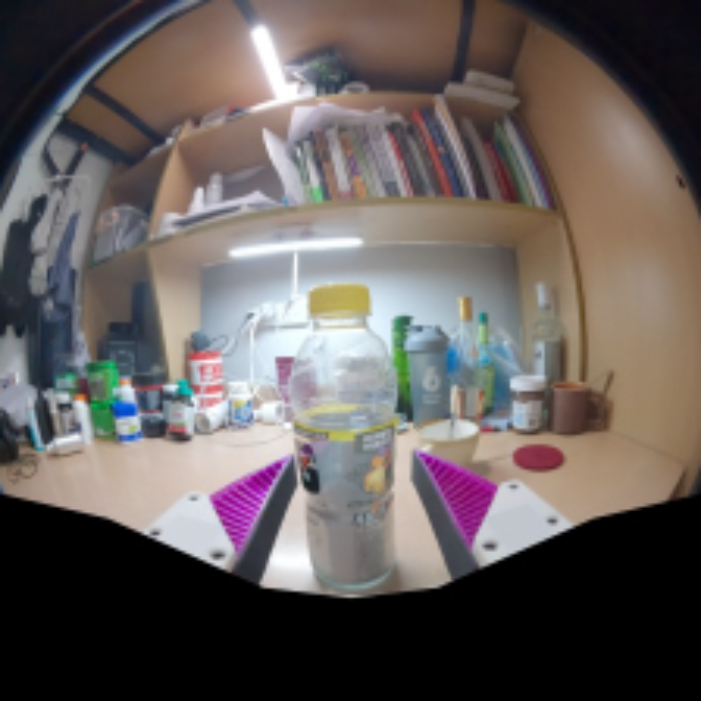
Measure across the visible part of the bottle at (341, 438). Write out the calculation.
True span ~ 5.8 cm
Endpoints: (295, 441), (392, 436)
Span in the image = sqrt((392 - 295)**2 + (441 - 436)**2) = 97 px
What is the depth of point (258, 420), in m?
0.677
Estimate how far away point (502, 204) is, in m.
0.449
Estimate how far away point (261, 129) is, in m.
0.556
